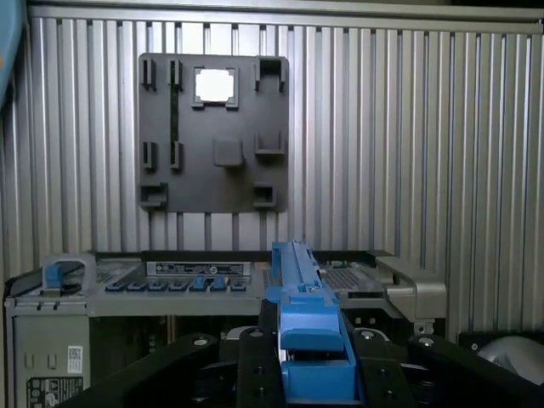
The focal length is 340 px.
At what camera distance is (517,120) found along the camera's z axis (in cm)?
50.9

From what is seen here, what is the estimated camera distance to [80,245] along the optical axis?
1.514 feet

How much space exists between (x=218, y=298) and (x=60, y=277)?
5.91 inches

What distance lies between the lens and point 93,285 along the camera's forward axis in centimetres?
33.5

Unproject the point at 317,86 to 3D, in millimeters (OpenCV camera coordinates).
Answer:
(67, -179, 490)

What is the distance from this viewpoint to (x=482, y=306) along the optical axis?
1.710 feet

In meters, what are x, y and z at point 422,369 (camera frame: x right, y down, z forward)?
(0.049, 0.051, 0.107)

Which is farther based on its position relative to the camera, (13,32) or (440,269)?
(440,269)

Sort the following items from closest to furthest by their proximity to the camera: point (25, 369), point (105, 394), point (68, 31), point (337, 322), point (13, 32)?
point (105, 394), point (337, 322), point (25, 369), point (13, 32), point (68, 31)

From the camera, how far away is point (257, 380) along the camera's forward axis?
8.5cm

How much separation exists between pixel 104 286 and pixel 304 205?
10.85 inches

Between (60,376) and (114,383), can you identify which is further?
(60,376)

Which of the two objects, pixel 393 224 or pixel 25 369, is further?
pixel 393 224

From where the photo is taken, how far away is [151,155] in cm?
44.9

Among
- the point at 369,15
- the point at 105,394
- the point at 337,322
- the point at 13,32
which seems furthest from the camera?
the point at 369,15

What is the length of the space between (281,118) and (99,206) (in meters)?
0.281

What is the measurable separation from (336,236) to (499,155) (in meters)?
0.281

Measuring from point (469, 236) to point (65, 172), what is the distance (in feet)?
1.953

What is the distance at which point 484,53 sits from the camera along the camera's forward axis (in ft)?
1.658

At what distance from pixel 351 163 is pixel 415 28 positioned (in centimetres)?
22.6

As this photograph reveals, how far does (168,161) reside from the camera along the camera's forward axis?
463 millimetres

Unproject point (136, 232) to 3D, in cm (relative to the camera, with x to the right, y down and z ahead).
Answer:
(-18.9, 3.3, 46.8)

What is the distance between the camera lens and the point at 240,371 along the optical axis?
90 millimetres
